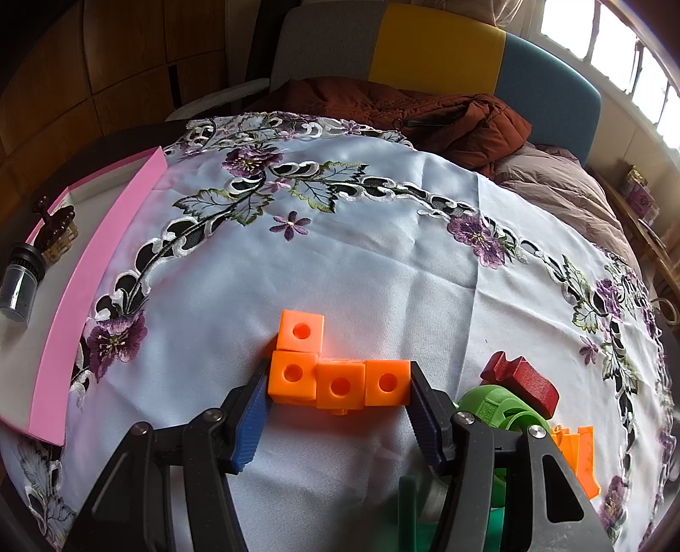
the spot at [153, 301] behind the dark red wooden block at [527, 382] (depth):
3.6 cm
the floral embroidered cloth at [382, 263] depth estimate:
16.5 cm
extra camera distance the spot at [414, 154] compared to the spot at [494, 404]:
18.3 cm
